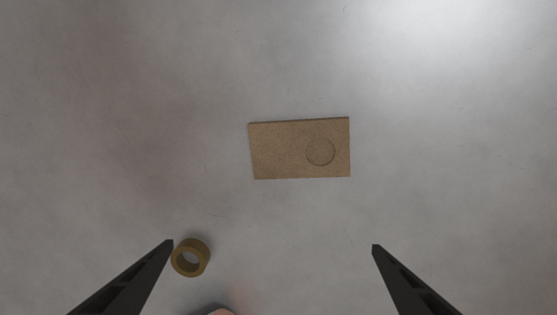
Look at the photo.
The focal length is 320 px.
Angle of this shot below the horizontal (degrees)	70 deg
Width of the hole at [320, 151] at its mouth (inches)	1.3 inches
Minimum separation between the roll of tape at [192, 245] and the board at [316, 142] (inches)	4.8 inches
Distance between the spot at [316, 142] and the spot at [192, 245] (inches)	8.2 inches
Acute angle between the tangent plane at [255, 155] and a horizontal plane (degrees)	0 deg
